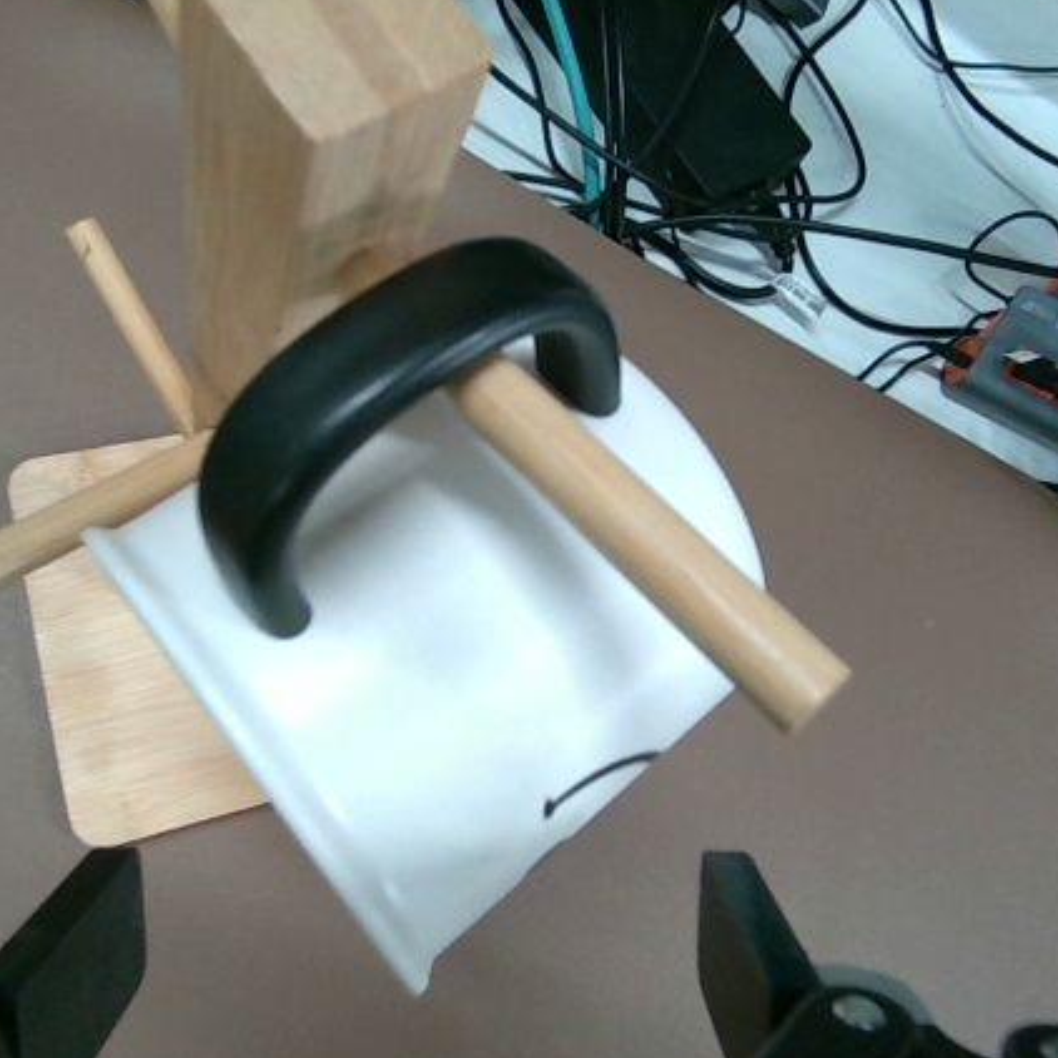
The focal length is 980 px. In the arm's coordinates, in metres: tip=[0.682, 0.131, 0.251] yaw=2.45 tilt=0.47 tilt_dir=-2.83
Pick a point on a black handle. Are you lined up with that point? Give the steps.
Black handle: pixel (477, 297)
Where the gripper would land: (421, 907)
Offset right in the picture ≈ -0.009 m (as if seen from straight overhead; perspective puts the point's pixel right of the landing spot)
Offset up in the picture ≈ 0.070 m
Picture right, in the arm's axes = (cos(yaw), sin(yaw)) = (cos(2.45), sin(2.45)) = (-0.770, 0.638)
Picture up, in the arm's axes = (-sin(yaw), cos(yaw)) = (-0.638, -0.770)
Move = offset right × picture right + offset up × picture up = -0.009 × (-0.770, 0.638) + 0.070 × (-0.638, -0.770) = (-0.038, -0.060) m
New position = tip + move = (0.682, 0.131) + (-0.038, -0.060) = (0.644, 0.071) m
Length of the move = √((-0.038)² + (-0.060)²) = 0.071 m
Lined up (within 0.02 m)? 0.071 ≥ 0.02, so no
